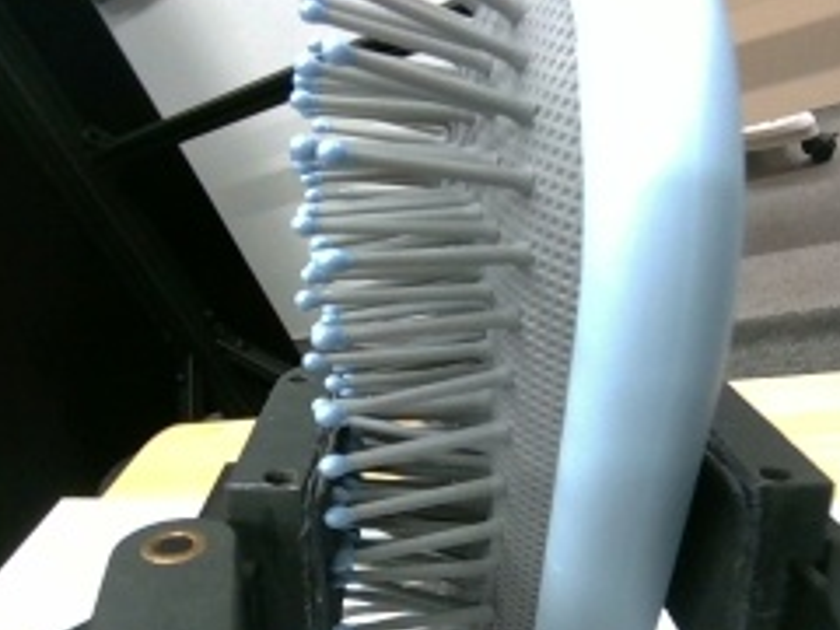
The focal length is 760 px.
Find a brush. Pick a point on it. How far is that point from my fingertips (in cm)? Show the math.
Where the fingertips would meet: at (484, 428), depth ≈ 11.2 cm
Brush: at (516, 155), depth ≈ 7.5 cm
Forward = object depth − fingertip depth = 7.5 − 11.2 = -3.7 cm
Right of the fingertips ≈ 0.0 cm
Down from the fingertips ≈ -3.0 cm
Distance = √(forward² + right² + down²) = √((-3.7)² + 0.0² + (-3.0)²) = 4.8 cm
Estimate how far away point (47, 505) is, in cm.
138.0
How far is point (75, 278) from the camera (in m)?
1.384
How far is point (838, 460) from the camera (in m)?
0.316
